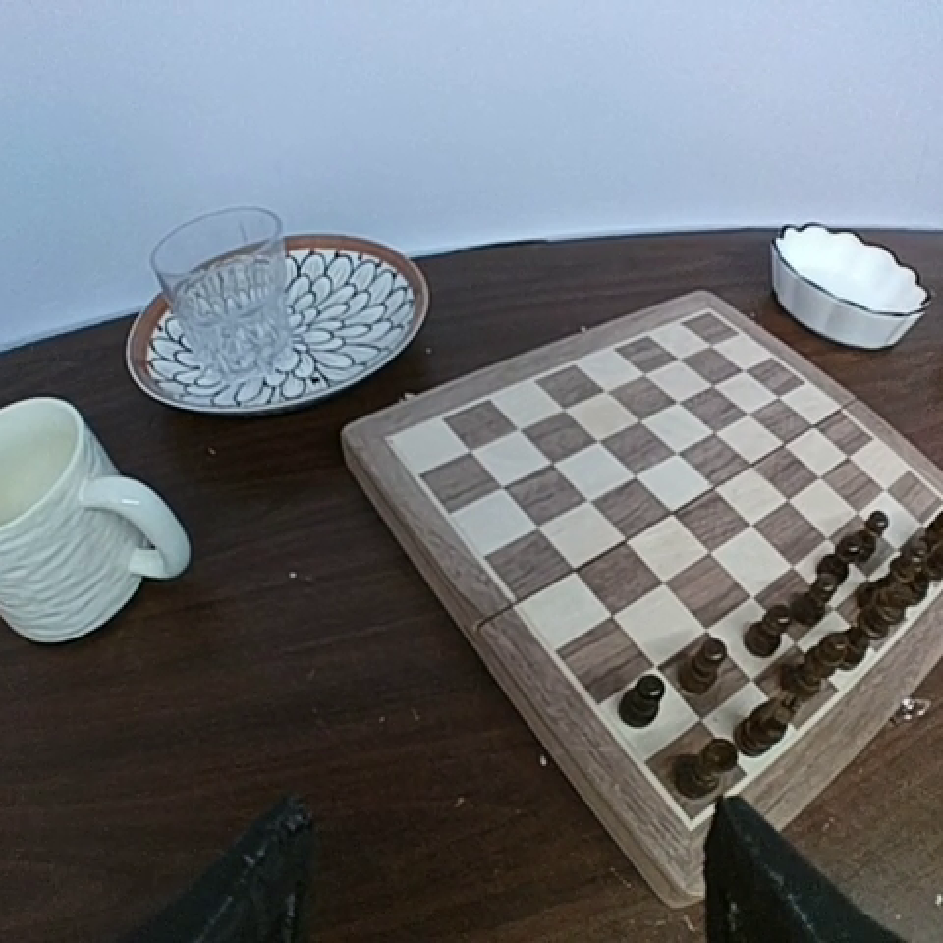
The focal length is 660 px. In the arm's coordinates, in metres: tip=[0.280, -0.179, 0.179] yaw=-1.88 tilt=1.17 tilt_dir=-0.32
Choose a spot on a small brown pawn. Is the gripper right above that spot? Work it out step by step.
Small brown pawn: pixel (698, 775)
Spot straight below the gripper: (495, 927)
Offset right in the picture ≈ 0.073 m
Offset up in the picture ≈ 0.051 m
Picture right, in the arm's axes = (cos(yaw), sin(yaw)) = (cos(-1.88), sin(-1.88)) = (-0.304, -0.953)
Picture up, in the arm's axes = (-sin(yaw), cos(yaw)) = (0.953, -0.304)
Move = offset right × picture right + offset up × picture up = 0.073 × (-0.304, -0.953) + 0.051 × (0.953, -0.304) = (0.026, -0.085) m
Goal = tip + move = (0.280, -0.179) + (0.026, -0.085) = (0.306, -0.264) m
Length of the move = √(0.026² + (-0.085)²) = 0.089 m
Lined up (within 0.02 m)? 0.089 ≥ 0.02, so no
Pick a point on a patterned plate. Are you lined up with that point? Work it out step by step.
Patterned plate: pixel (358, 299)
Spot straight below the gripper: (495, 927)
Offset right in the picture ≈ -0.108 m
Offset up in the picture ≈ 0.388 m
Picture right, in the arm's axes = (cos(yaw), sin(yaw)) = (cos(-1.88), sin(-1.88)) = (-0.304, -0.953)
Picture up, in the arm's axes = (-sin(yaw), cos(yaw)) = (0.953, -0.304)
Move = offset right × picture right + offset up × picture up = -0.108 × (-0.304, -0.953) + 0.388 × (0.953, -0.304) = (0.403, -0.015) m
Goal = tip + move = (0.280, -0.179) + (0.403, -0.015) = (0.683, -0.194) m
Length of the move = √(0.403² + (-0.015)²) = 0.403 m
Lined up (within 0.02 m)? 0.403 ≥ 0.02, so no
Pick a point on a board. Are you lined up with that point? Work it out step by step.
Board: pixel (608, 499)
Spot straight below the gripper: (495, 927)
Offset right in the picture ≈ 0.051 m
Offset up in the picture ≈ 0.193 m
Picture right, in the arm's axes = (cos(yaw), sin(yaw)) = (cos(-1.88), sin(-1.88)) = (-0.304, -0.953)
Picture up, in the arm's axes = (-sin(yaw), cos(yaw)) = (0.953, -0.304)
Move = offset right × picture right + offset up × picture up = 0.051 × (-0.304, -0.953) + 0.193 × (0.953, -0.304) = (0.168, -0.107) m
Goal = tip + move = (0.280, -0.179) + (0.168, -0.107) = (0.448, -0.286) m
Length of the move = √(0.168² + (-0.107)²) = 0.199 m
Lined up (within 0.02 m)? 0.199 ≥ 0.02, so no
